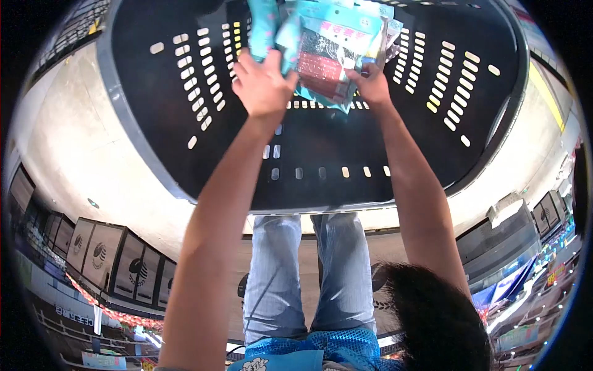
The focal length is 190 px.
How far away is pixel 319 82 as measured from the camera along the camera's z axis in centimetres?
32.7

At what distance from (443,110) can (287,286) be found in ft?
1.567

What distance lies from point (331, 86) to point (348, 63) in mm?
61

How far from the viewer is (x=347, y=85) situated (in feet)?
1.006

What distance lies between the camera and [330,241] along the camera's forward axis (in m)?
0.433

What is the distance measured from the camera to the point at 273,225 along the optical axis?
39.5cm

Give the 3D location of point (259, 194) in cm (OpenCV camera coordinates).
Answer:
(-5.7, 0.3, 27.5)

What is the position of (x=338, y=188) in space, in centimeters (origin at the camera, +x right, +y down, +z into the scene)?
(6.0, -0.5, 27.6)

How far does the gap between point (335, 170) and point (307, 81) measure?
0.205 metres

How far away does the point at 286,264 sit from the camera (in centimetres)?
36.9

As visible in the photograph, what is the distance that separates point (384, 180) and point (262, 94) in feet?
0.733

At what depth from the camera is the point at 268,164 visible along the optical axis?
301 millimetres

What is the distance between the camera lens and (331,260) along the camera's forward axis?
1.326 feet

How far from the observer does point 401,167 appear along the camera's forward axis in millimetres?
219

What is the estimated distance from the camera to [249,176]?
0.206 metres

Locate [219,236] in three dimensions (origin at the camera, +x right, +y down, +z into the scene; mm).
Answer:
(-73, 42, 162)
